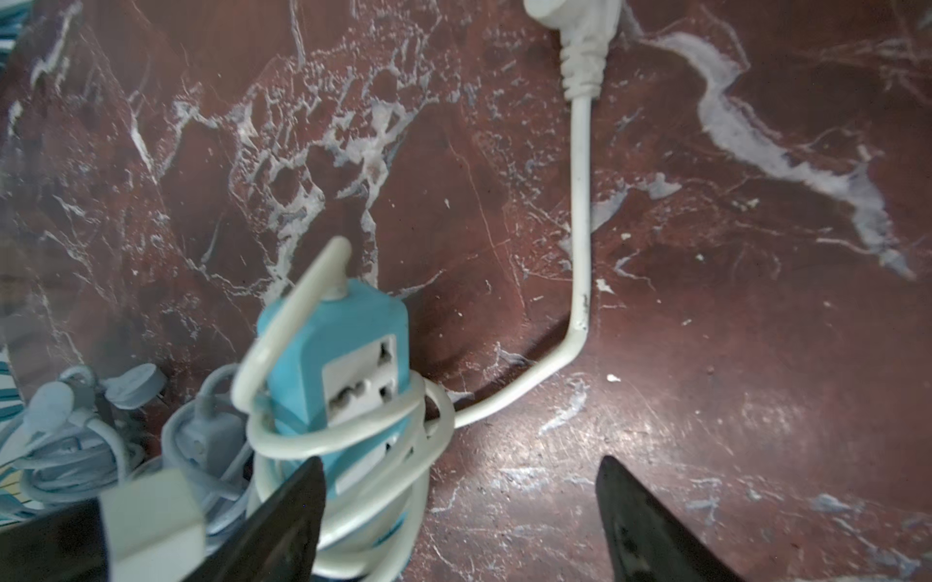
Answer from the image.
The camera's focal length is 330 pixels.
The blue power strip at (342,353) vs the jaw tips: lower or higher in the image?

higher

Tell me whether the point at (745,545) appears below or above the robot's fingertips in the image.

below

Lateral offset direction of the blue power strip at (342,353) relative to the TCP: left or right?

left

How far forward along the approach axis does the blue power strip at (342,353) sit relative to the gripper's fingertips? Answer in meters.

about 0.035 meters

